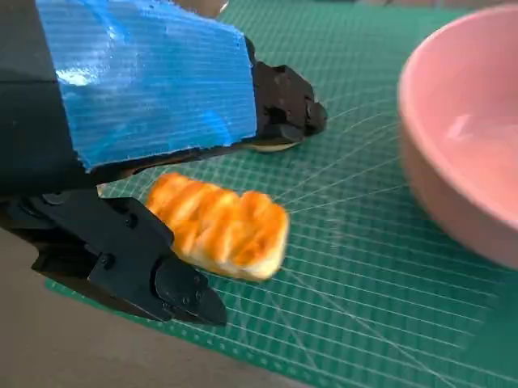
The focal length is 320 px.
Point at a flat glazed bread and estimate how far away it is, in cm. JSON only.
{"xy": [219, 225], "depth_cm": 21.5}
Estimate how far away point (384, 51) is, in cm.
35.2
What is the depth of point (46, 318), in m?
0.231
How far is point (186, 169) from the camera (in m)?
0.291
